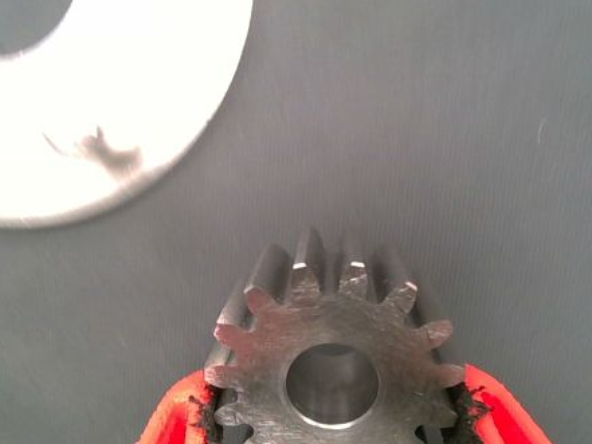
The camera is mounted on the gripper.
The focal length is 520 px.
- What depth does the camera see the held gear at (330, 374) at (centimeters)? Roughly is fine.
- Maybe 9 centimeters.
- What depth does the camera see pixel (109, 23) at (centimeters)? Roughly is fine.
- Maybe 14 centimeters.
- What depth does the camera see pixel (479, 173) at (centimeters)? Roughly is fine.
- Maybe 14 centimeters.
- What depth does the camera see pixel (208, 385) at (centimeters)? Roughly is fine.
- Maybe 8 centimeters.
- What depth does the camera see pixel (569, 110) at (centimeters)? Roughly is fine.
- Maybe 13 centimeters.
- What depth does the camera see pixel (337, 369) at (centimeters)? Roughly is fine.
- Maybe 9 centimeters.
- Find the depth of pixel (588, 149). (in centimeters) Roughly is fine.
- Close to 13 centimeters.
